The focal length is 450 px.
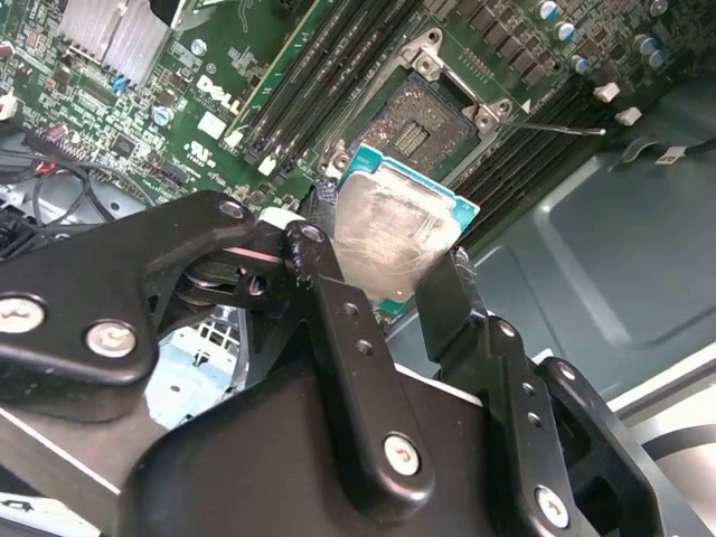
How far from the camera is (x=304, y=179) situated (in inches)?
10.91

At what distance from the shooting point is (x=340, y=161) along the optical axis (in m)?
0.262

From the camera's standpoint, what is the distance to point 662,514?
8.2 centimetres

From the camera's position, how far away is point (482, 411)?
9.1 centimetres

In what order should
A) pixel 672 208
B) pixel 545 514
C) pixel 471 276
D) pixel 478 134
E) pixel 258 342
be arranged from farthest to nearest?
1. pixel 478 134
2. pixel 672 208
3. pixel 471 276
4. pixel 258 342
5. pixel 545 514

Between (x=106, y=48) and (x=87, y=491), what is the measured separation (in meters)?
0.243

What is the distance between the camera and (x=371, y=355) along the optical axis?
7.8cm

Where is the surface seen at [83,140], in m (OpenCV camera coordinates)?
(-0.164, -0.076, 0.265)

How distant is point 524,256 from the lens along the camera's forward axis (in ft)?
0.879

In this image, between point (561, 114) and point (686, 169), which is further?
point (561, 114)

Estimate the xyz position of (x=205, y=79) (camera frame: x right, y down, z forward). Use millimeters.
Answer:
(-83, -103, 244)

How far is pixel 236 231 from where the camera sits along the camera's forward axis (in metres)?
0.100

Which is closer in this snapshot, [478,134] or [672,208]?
[672,208]

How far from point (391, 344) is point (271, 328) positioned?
23.9 centimetres

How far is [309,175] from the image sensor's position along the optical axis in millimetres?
275

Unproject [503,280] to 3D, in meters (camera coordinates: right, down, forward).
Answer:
(0.091, 0.008, 0.271)

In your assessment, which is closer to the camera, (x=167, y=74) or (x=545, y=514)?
(x=545, y=514)

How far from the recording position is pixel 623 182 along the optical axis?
0.241 m

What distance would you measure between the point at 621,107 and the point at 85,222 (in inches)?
12.89

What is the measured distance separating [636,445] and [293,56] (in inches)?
8.40

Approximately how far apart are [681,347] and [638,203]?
0.092 metres

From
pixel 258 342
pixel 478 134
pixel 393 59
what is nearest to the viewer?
pixel 258 342

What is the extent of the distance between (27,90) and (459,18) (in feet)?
0.792
